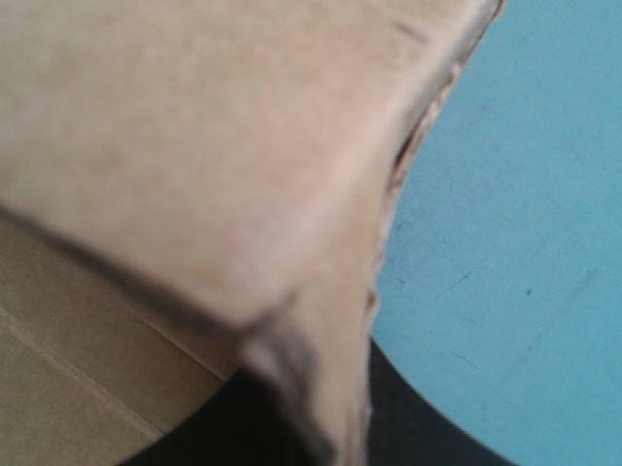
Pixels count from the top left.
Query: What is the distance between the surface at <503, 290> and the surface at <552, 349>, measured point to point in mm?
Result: 43
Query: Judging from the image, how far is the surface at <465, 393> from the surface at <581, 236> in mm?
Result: 118
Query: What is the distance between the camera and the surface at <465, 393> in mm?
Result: 277
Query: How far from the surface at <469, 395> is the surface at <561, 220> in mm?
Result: 118
